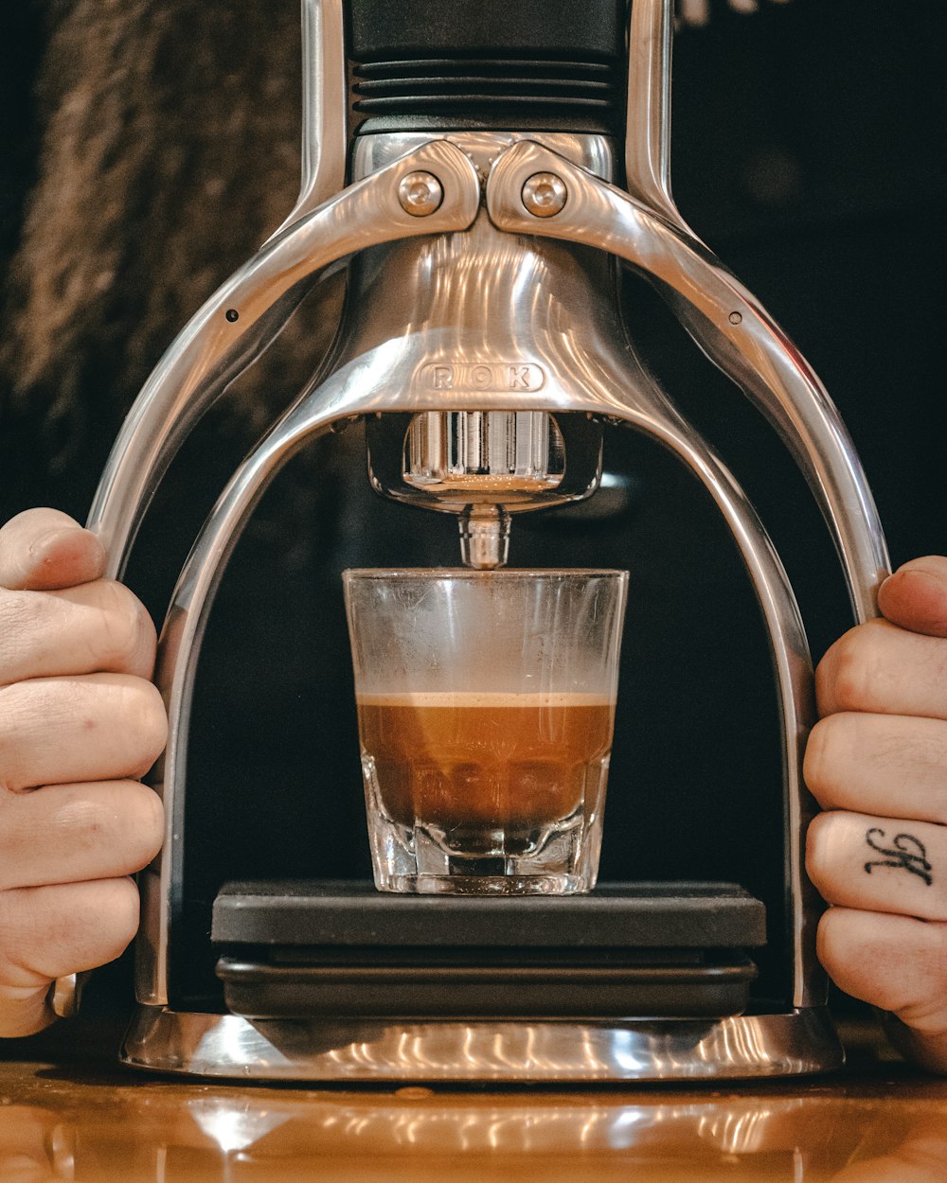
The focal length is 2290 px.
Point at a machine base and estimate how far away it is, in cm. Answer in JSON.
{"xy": [482, 1049], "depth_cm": 57.4}
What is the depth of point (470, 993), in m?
0.575
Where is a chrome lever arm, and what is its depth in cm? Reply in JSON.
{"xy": [247, 339], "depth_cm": 61.3}
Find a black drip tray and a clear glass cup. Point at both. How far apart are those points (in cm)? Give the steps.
Black drip tray: at (488, 951), depth ≈ 57.6 cm
Clear glass cup: at (486, 723), depth ≈ 59.5 cm
Difference in the image plane ≈ 5.6 cm
Depth difference = 59.5 - 57.6 = 1.9 cm
Straight-line distance = √(difference in the image plane² + depth difference²) = √(5.6² + 1.9²) = 5.9 cm
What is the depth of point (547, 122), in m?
0.605
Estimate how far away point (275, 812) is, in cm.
72.3
